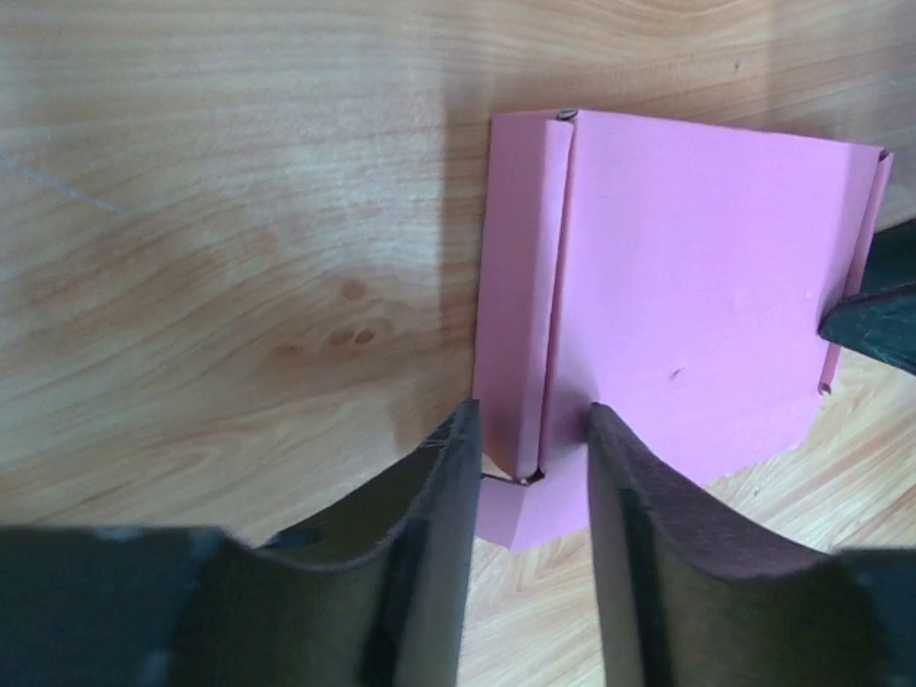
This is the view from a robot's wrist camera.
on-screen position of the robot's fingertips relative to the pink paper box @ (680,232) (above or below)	below
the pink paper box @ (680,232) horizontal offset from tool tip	right 34 mm
